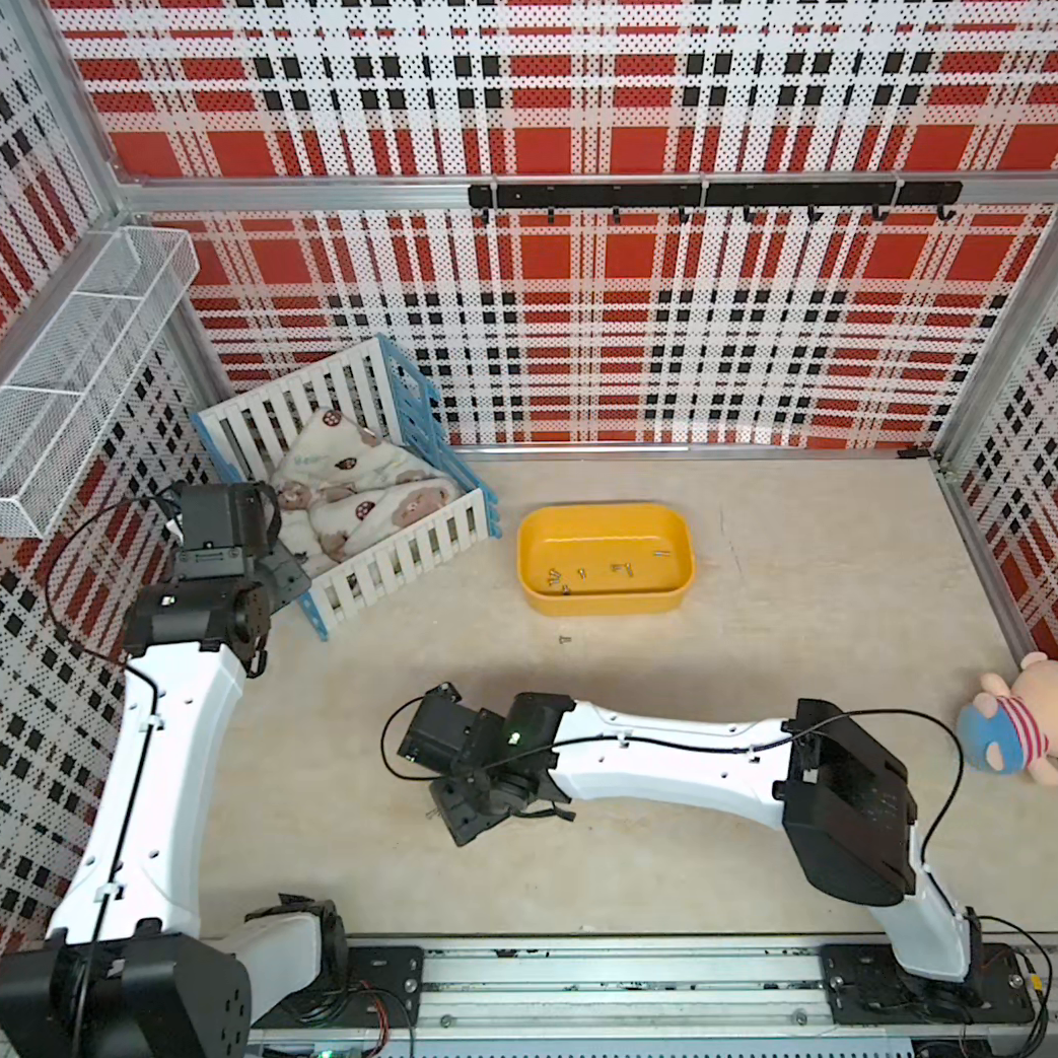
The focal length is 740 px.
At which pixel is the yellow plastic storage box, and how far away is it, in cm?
(575, 559), 108.9 cm
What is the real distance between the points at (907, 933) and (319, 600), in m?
0.74
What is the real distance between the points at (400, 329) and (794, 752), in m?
0.86
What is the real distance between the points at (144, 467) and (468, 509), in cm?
43.8
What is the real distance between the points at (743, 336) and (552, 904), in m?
0.82
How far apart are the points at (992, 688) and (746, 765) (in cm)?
54.8
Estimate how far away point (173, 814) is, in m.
0.43
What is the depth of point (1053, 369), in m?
1.01
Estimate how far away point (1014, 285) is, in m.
1.04
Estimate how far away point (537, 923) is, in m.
0.79
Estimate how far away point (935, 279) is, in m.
1.04
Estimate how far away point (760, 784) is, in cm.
48.6
